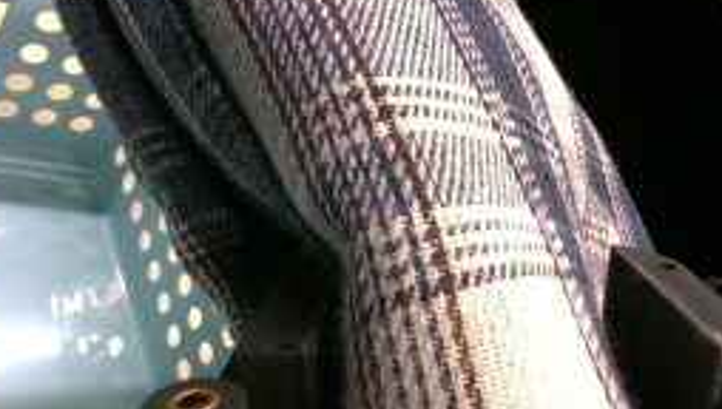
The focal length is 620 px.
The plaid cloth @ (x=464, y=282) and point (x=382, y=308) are 0.009 meters apart.
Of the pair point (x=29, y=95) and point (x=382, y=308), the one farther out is point (x=29, y=95).
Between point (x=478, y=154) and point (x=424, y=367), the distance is 0.025 meters.
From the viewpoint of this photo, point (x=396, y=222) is 0.065 meters away.
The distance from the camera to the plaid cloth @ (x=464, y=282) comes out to 0.063 meters.
